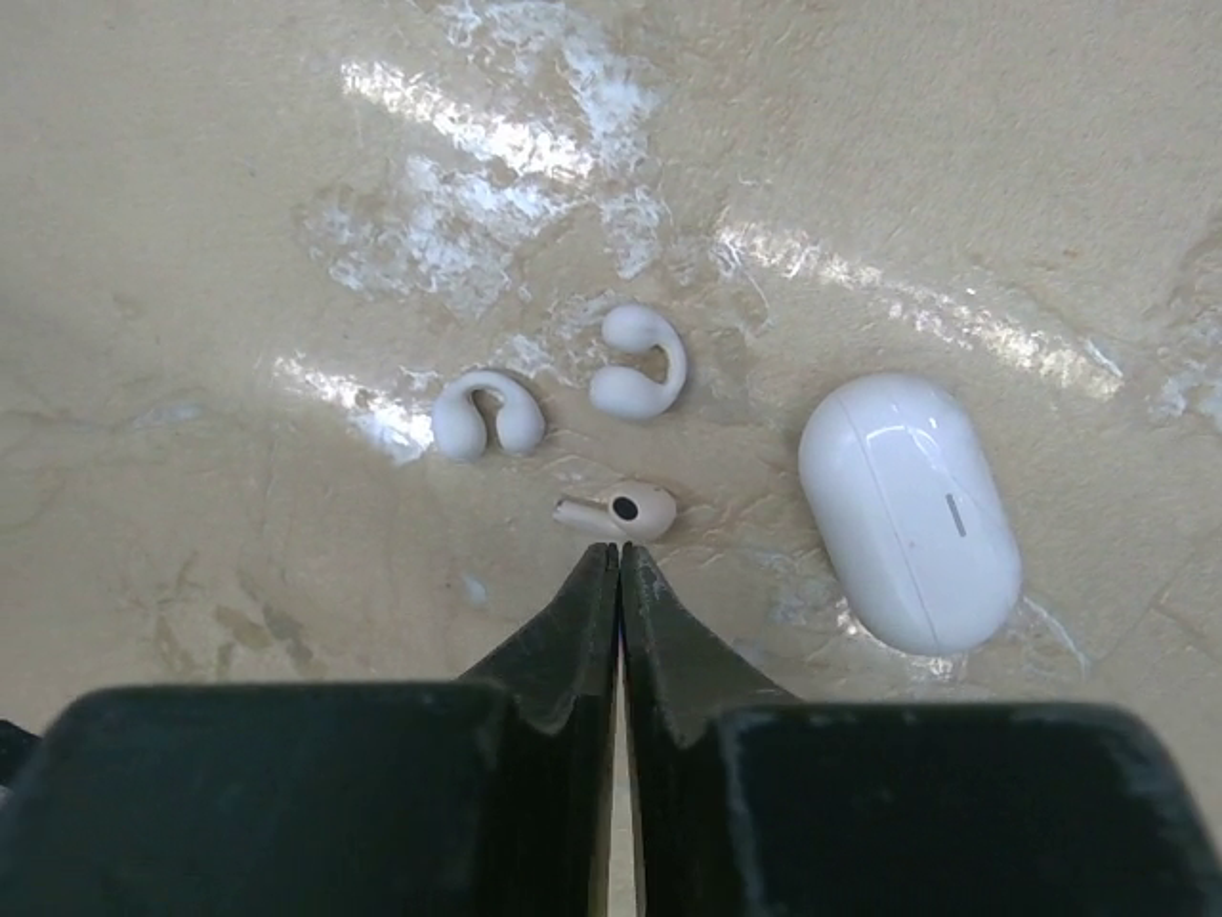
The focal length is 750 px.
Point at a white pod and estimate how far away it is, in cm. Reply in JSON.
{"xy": [461, 434], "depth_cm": 18.8}
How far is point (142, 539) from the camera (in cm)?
22.0
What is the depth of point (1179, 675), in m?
0.18
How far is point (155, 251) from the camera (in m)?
0.20
